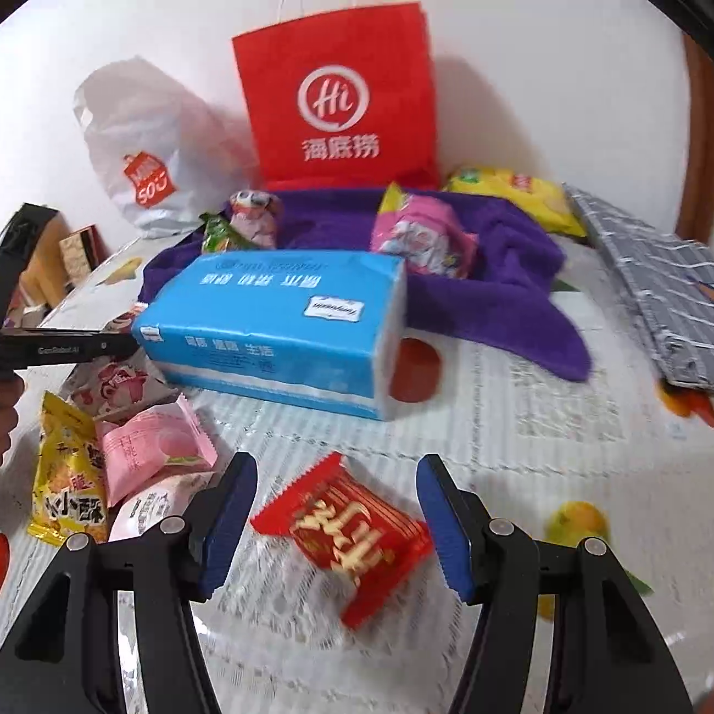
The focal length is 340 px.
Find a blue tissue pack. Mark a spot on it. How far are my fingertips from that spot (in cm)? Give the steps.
Where the fingertips would meet: at (340, 467), depth ≈ 12.9 cm
Blue tissue pack: at (275, 335), depth ≈ 15.3 cm
Ahead = object depth − fingertip depth = 15.3 − 12.9 = 2.4 cm
Right of the fingertips ≈ -2.9 cm
Down from the fingertips ≈ -5.4 cm
Straight-line distance = √(ahead² + right² + down²) = √(2.4² + (-2.9)² + (-5.4)²) = 6.6 cm
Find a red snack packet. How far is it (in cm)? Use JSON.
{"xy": [347, 528], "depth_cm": 12.2}
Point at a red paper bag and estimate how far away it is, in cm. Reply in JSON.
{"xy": [341, 99], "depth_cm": 28.6}
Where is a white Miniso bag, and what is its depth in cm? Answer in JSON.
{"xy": [138, 160], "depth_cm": 34.5}
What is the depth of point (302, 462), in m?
0.168
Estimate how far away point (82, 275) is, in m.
0.697
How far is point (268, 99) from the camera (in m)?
0.302
